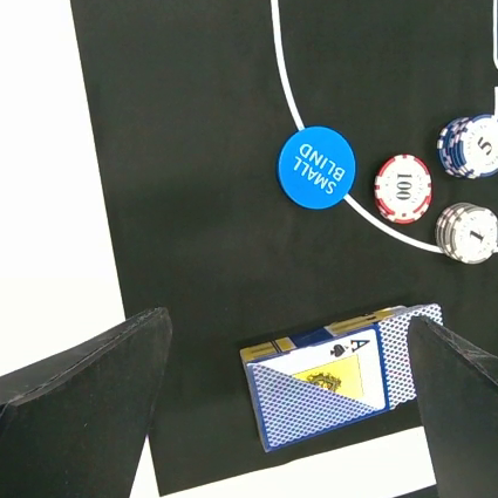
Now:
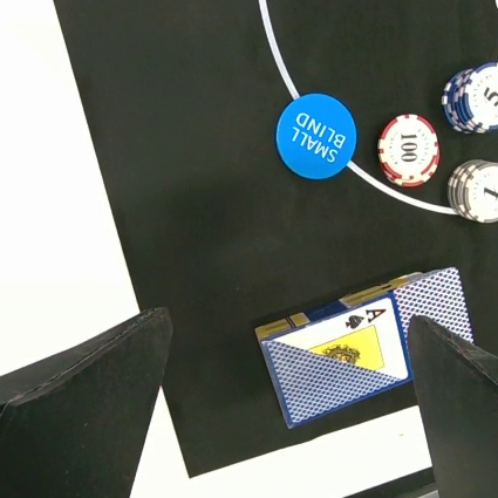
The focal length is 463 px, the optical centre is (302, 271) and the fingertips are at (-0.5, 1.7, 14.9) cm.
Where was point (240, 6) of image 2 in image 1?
[255, 37]
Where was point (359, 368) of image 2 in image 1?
[339, 396]
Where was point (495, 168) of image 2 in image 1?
[481, 212]
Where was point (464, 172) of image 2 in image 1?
[453, 214]
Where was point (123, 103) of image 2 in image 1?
[130, 114]
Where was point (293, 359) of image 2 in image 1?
[276, 383]
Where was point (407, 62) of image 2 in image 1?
[408, 106]
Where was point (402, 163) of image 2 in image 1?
[396, 200]
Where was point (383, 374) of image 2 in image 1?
[362, 403]
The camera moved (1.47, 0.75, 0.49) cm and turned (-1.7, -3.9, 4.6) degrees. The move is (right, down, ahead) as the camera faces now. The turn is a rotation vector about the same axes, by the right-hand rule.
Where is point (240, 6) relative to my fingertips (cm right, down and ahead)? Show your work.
In image 1: (255, 37)
Lens distortion: small
Corrected for the turn = (255, 37) rotated by (1.7, 3.9, -4.6) degrees = (267, 24)
Disparity in x = 267 − 240 = 27 px
Pixels from centre = 267 − 302 = -35 px
Depth = (focal length × move right − pixels from centre × move ahead) ÷ disparity = (463 × 1.47 − (-35) × 0.49) ÷ 27 = (680.61 − (-17.15)) ÷ 27 = 697.76 ÷ 27 = 25.8 cm
Right of the camera ≈ -3.5 cm
Down from the camera ≈ -14.9 cm
From the fingertips = (right, down, depth) − fingertips = (-3.5, -14.9, 25.8) − (-0.5, 1.7, 14.9) = (-3.0, -16.6, 10.9) cm
Is that point where the fingertips would close? no
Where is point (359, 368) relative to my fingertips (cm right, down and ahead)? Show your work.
In image 1: (339, 396)
Lens distortion: small
Corrected for the turn = (339, 396) rotated by (1.7, 3.9, -4.6) degrees = (380, 378)
Disparity in x = 380 − 359 = 21 px
Pixels from centre = 380 − 302 = 78 px
Depth = (focal length × move right − pixels from centre × move ahead) ÷ disparity = (463 × 1.47 − 78 × 0.49) ÷ 21 = (680.61 − 38.22) ÷ 21 = 642.39 ÷ 21 = 30.6 cm
Right of the camera = (x − centre x) × depth ÷ focal length = (359 − 302) × 30.6 ÷ 463 = 3.8 cm
Down from the camera = (y − centre y) × depth ÷ focal length = (368 − 271) × 30.6 ÷ 463 = 6.4 cm
From the fingertips = (right, down, depth) − fingertips = (3.8, 6.4, 30.6) − (-0.5, 1.7, 14.9) = (4.3, 4.7, 15.7) cm
Is that point where the fingertips would close? no
